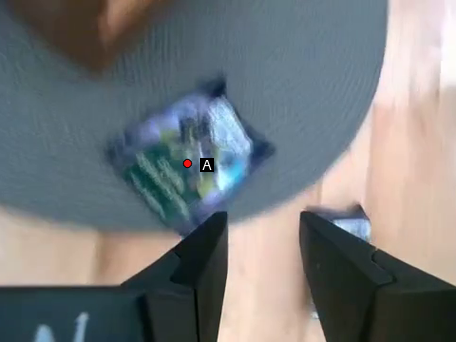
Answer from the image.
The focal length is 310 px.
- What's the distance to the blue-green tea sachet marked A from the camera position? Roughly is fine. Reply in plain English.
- 160 millimeters, roughly.
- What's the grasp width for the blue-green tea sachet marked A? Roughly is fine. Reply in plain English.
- roughly 65 millimeters
